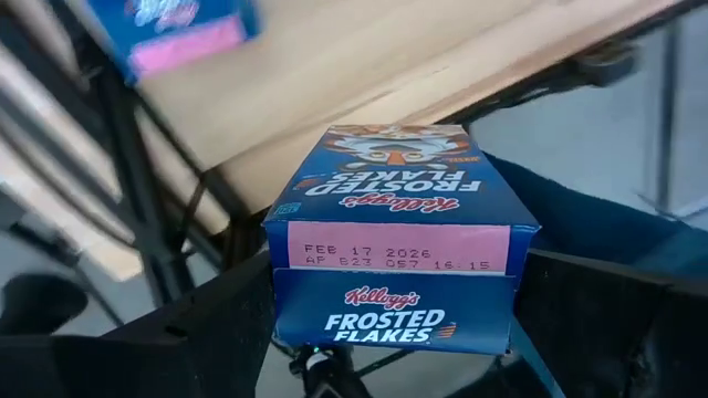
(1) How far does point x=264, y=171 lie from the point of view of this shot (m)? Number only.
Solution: 0.405
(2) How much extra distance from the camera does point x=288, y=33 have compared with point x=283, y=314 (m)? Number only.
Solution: 0.236
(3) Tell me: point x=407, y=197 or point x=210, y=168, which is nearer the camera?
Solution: point x=407, y=197
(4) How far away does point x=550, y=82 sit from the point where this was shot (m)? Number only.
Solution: 0.414
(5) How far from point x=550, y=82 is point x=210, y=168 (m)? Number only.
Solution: 0.398
